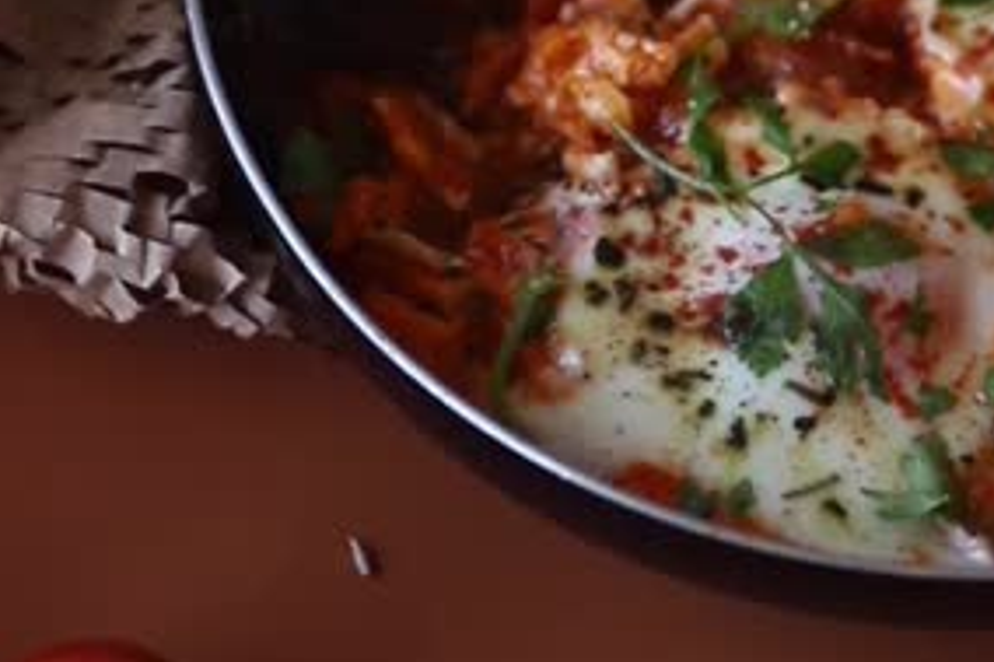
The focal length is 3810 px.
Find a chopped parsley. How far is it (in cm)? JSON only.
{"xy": [523, 334], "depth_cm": 60.9}
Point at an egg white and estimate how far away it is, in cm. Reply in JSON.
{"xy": [775, 418], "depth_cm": 59.8}
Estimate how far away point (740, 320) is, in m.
0.607
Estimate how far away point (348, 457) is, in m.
0.633
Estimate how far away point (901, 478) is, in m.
0.593
